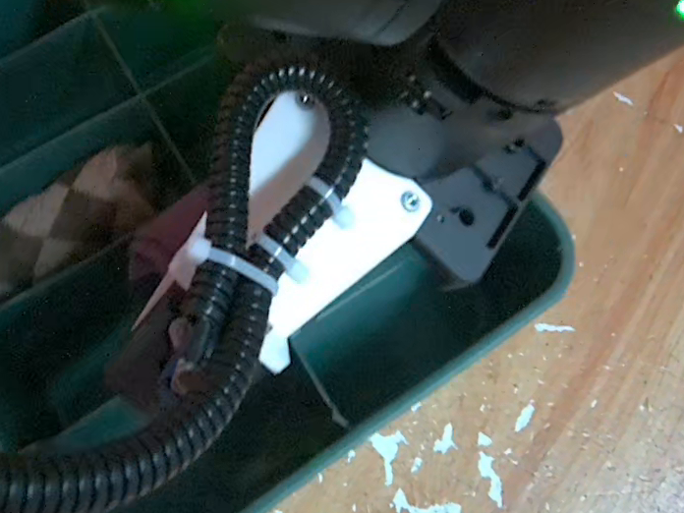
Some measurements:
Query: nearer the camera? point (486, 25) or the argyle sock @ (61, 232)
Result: Point (486, 25), by the look of it.
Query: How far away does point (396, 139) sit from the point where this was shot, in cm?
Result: Maybe 17.5 centimeters.
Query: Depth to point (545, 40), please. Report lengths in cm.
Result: I'd say 13.1 centimeters.
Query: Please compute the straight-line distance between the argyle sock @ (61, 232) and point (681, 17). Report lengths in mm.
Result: Around 249 millimeters, point to point.
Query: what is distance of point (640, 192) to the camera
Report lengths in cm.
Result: Around 39.6 centimeters.
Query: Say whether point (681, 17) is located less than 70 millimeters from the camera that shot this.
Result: No.
